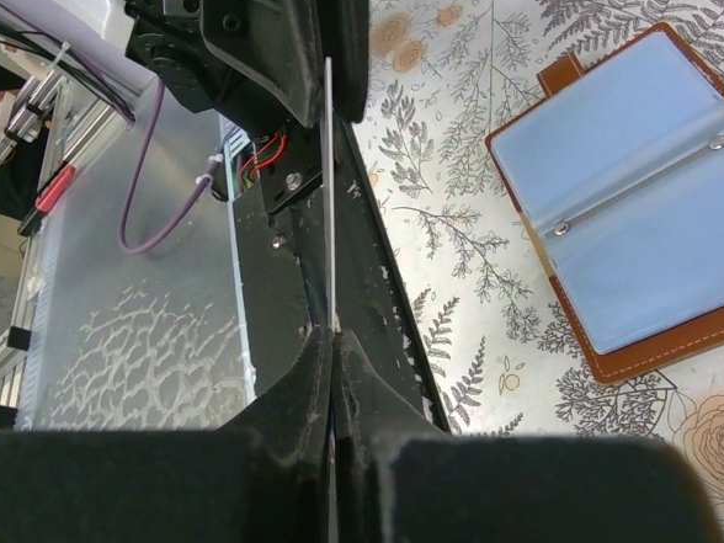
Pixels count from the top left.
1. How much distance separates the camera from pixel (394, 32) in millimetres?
419
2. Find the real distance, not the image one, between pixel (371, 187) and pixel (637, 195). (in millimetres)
174
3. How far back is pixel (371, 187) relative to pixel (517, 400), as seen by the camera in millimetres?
117
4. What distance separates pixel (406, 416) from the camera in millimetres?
84
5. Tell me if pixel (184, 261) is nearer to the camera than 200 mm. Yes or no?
No
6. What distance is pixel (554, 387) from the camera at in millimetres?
245
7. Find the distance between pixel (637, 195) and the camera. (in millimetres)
243
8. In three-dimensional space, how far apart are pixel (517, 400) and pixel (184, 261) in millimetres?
340
